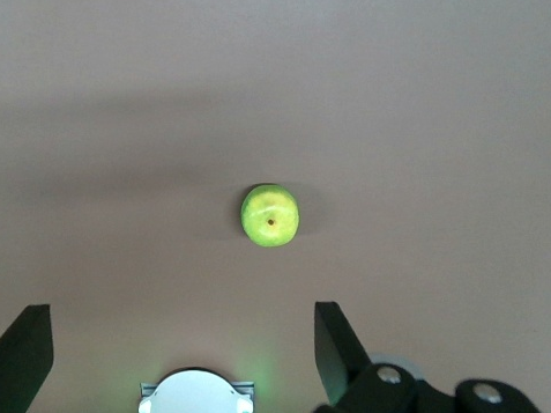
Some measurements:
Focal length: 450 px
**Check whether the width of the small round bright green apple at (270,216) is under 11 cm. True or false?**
true

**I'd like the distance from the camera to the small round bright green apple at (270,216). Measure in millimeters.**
approximately 574 mm

